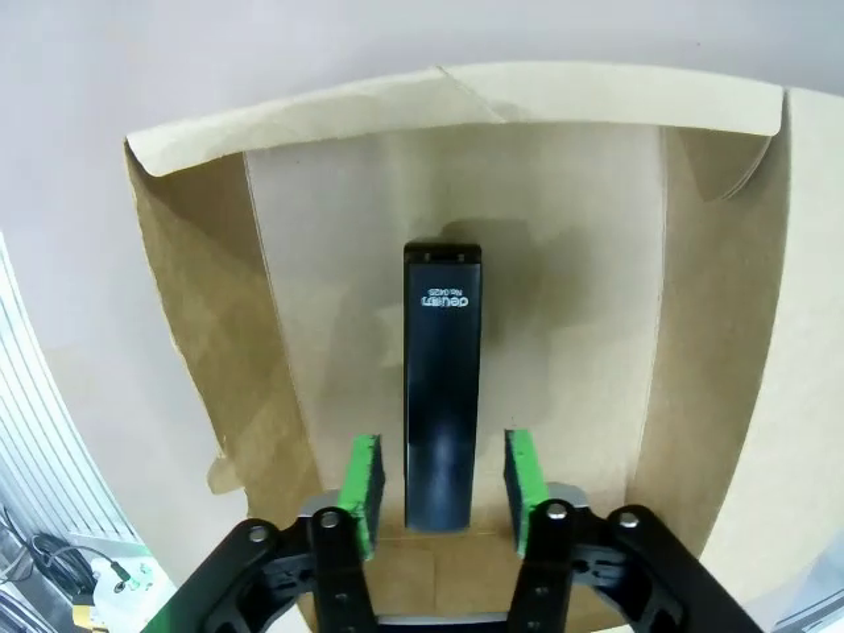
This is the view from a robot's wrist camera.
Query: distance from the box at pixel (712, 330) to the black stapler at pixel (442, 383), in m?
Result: Close to 0.110 m.
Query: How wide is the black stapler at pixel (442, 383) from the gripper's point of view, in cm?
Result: 2.8 cm or so.
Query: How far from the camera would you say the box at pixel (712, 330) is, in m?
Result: Around 0.164 m.
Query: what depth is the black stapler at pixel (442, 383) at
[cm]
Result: About 17.7 cm.
